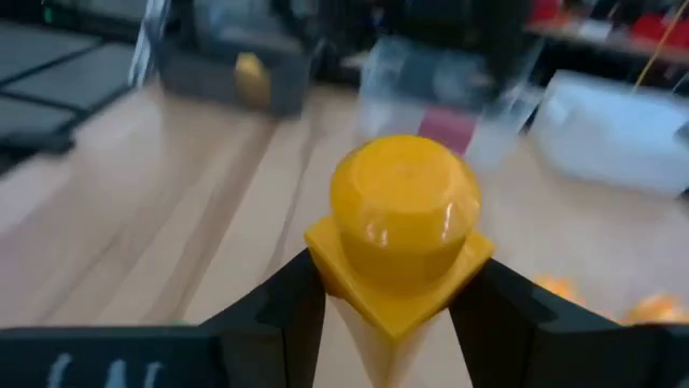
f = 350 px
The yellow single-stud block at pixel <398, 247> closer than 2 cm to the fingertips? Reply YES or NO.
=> NO.
